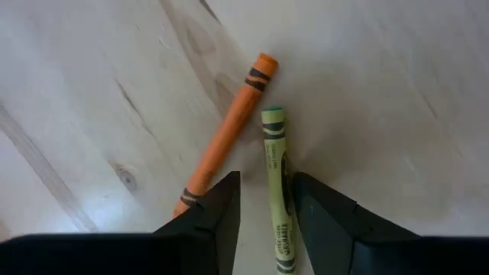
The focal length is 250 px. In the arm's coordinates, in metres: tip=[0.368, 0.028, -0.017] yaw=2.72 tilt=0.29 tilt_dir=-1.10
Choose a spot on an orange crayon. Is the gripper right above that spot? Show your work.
Orange crayon: pixel (265, 66)
Going straight down, the gripper lands at: (269, 182)
Gap right in the picture ≈ 0.002 m
Gap up in the picture ≈ 0.048 m
Picture right, in the arm's axes = (cos(yaw), sin(yaw)) = (cos(2.72), sin(2.72)) = (-0.912, 0.409)
Picture up, in the arm's axes = (-sin(yaw), cos(yaw)) = (-0.409, -0.912)
Move = gap right · picture right + gap up · picture up = 0.002 · (-0.912, 0.409) + 0.048 · (-0.409, -0.912) = (-0.021, -0.043) m
New position = tip + move = (0.368, 0.028) + (-0.021, -0.043) = (0.347, -0.015) m
Distance to move = √((-0.021)² + (-0.043)²) = 0.048 m
Lined up (within 0.02 m)? 0.048 ≥ 0.02, so no
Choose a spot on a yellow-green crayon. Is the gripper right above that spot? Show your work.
Yellow-green crayon: pixel (272, 114)
Going straight down, the gripper lands at: (269, 182)
Gap right in the picture ≈ 0.004 m
Gap up in the picture ≈ 0.031 m
Picture right, in the arm's axes = (cos(yaw), sin(yaw)) = (cos(2.72), sin(2.72)) = (-0.912, 0.409)
Picture up, in the arm's axes = (-sin(yaw), cos(yaw)) = (-0.409, -0.912)
Move = gap right · picture right + gap up · picture up = 0.004 · (-0.912, 0.409) + 0.031 · (-0.409, -0.912) = (-0.016, -0.027) m
New position = tip + move = (0.368, 0.028) + (-0.016, -0.027) = (0.352, 0.001) m
Distance to move = √((-0.016)² + (-0.027)²) = 0.031 m
Lined up (within 0.02 m)? 0.031 ≥ 0.02, so no
